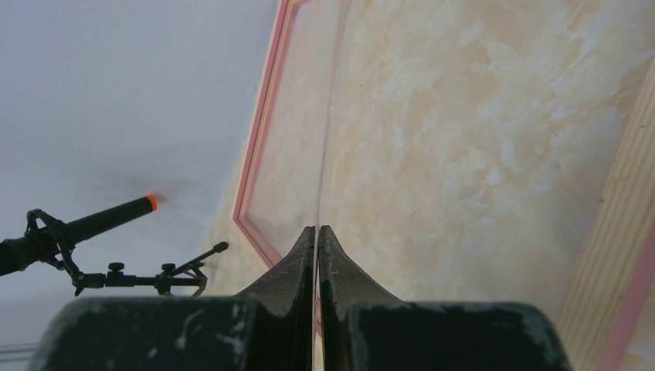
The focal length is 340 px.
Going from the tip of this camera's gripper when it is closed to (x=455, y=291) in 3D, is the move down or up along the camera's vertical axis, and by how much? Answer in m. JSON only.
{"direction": "down", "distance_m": 0.035}

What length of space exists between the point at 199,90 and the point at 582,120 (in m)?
0.50

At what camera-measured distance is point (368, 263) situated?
0.24 m

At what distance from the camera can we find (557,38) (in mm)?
153

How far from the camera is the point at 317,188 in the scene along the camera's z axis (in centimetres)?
32.4

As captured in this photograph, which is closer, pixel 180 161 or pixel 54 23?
pixel 54 23

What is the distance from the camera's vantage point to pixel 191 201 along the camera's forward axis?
0.66 metres

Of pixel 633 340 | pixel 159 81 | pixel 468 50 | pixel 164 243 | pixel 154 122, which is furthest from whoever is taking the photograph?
pixel 164 243

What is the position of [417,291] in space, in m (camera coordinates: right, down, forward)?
(0.054, 0.062, 0.200)

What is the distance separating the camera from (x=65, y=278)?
2.366 feet

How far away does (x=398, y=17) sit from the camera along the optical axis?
25.5 cm

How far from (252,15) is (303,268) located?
0.46 meters

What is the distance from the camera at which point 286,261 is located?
10.2 centimetres

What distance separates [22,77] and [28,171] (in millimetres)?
171

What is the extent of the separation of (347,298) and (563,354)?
0.05m

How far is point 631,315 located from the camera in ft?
0.38

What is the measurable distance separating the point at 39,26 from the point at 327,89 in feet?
1.24

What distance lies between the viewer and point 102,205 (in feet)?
2.02

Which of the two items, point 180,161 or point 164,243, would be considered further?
point 164,243

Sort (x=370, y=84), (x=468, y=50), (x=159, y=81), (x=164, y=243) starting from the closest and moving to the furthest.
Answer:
(x=468, y=50) → (x=370, y=84) → (x=159, y=81) → (x=164, y=243)

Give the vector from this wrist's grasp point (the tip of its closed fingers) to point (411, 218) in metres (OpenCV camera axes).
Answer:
(0.057, -0.001, 0.065)

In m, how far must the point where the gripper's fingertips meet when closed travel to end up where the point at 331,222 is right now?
0.14

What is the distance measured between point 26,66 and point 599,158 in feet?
1.99

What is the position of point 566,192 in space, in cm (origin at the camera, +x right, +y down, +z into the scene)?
(10.1, 0.2, 14.0)

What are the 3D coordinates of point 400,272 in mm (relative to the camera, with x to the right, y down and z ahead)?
(47, 54, 214)

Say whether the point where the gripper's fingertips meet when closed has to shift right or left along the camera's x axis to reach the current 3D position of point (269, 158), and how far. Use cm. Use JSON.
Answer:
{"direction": "left", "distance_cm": 7.4}

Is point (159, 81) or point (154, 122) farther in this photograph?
point (154, 122)
